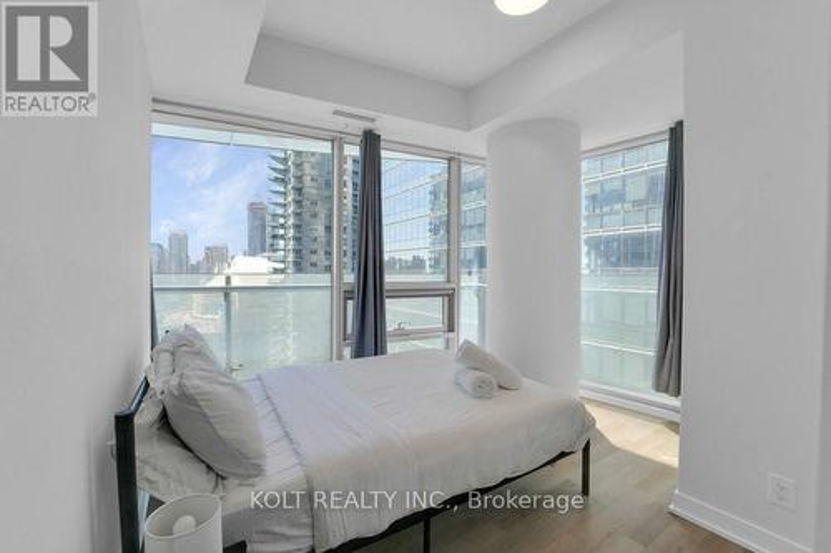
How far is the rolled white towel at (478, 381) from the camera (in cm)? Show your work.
Edges: (454, 378), (498, 388)
Real size ≈ 26.2 cm
Apparent size = sqrt((498 - 454)^2 + (388 - 378)^2) = 45 px
Focal length ≈ 390 px
Distance = focal length * real size / apparent size = 390 * 26.2 / 45 = 227.1 cm
